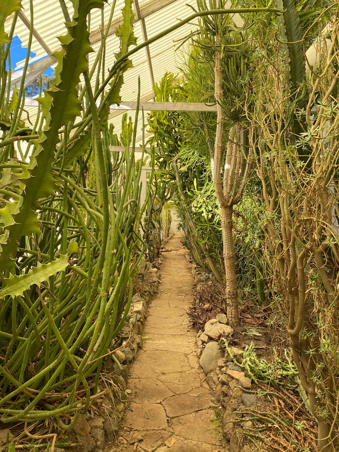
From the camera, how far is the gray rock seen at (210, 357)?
479.1 centimeters

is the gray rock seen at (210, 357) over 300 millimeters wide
No

